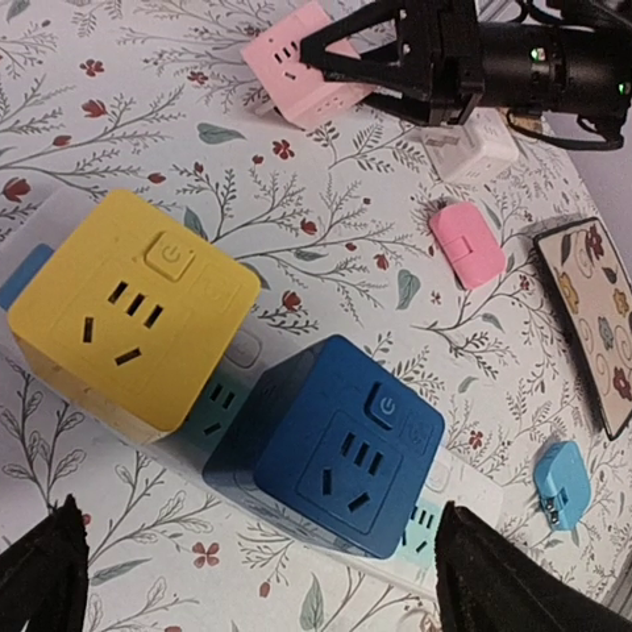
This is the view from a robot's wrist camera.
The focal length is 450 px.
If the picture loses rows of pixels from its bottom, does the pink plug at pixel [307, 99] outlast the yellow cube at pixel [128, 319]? yes
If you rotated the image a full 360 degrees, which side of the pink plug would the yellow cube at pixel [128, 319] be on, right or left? left
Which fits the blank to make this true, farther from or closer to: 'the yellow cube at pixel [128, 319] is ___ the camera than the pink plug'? closer to
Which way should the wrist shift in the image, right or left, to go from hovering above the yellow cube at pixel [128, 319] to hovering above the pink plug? right
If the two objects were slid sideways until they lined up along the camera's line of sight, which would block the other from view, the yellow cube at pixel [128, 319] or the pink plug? the yellow cube
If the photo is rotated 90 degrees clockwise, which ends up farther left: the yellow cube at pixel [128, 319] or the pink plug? the yellow cube
